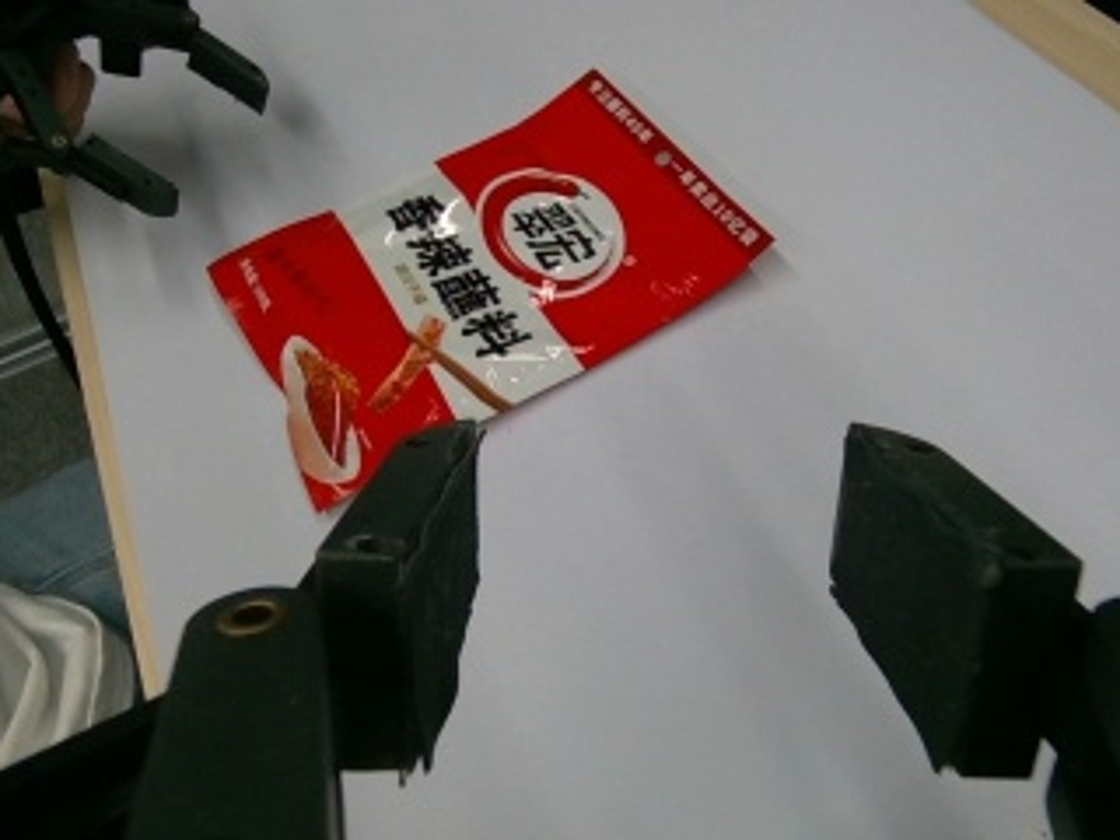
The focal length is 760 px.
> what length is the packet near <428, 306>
22.0 centimeters
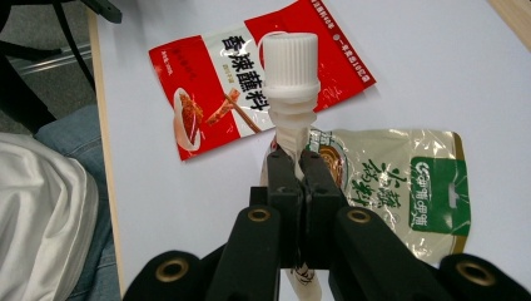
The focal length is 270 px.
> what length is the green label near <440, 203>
7.1 centimeters
